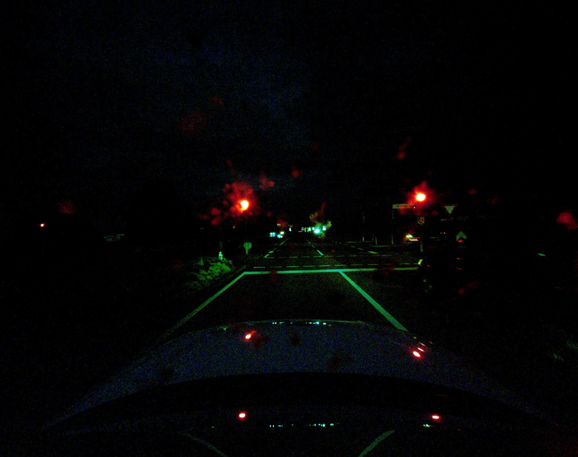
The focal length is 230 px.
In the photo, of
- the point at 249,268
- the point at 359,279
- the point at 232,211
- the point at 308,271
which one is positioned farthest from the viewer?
the point at 232,211

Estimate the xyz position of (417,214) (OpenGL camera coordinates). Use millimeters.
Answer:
(7729, 805, -13988)

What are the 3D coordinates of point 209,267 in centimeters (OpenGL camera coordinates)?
(-266, -130, -782)

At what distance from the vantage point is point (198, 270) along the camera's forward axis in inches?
289

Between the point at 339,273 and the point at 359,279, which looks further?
the point at 339,273

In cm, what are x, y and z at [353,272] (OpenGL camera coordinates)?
(222, -152, -806)

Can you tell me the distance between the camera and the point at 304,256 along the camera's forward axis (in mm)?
14200

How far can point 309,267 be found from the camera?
960 cm

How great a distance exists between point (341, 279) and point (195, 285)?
4.12 m

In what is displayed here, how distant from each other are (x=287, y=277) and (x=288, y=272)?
3.47 feet

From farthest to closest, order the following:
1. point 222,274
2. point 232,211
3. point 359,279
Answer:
point 232,211 → point 222,274 → point 359,279

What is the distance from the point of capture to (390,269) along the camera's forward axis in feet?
28.4

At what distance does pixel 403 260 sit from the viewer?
1130cm

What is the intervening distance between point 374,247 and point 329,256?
8479 mm

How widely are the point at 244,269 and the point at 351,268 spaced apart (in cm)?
428

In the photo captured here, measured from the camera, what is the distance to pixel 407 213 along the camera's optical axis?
1427 centimetres

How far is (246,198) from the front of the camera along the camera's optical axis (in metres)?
15.0

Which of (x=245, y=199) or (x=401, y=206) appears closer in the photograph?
(x=245, y=199)

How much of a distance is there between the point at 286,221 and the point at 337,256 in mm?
26213

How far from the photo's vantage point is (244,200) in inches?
571

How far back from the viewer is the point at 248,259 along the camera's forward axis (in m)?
12.8

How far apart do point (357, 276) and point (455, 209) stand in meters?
10.6

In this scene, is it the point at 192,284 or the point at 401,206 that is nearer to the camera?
the point at 192,284
